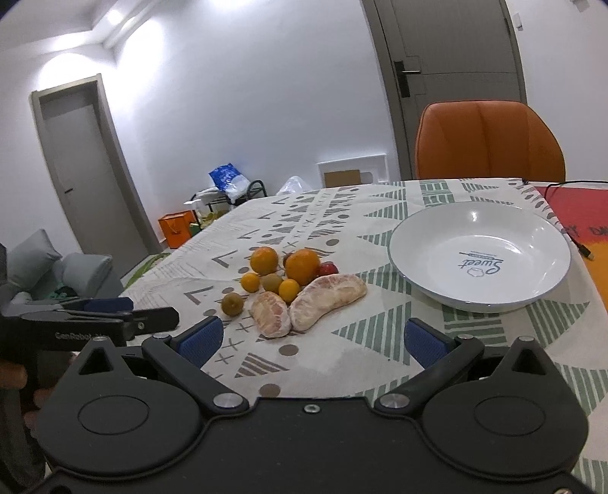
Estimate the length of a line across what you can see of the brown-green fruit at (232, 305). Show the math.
Physical size ≈ 2.8 cm
Edges: (228, 315), (237, 293)
Size in the image = √((237 − 228)² + (315 − 293)²) = 24 px
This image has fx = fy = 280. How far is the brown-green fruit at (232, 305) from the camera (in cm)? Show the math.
Depth = focal length × physical size / size in the image = 280 × 2.8 / 24 = 32.7 cm
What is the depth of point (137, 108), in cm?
211.3
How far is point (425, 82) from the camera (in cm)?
137.6
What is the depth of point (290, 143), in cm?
188.8
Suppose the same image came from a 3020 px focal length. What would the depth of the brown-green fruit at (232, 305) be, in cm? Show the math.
Depth = focal length × physical size / size in the image = 3020 × 2.8 / 24 = 352.3 cm
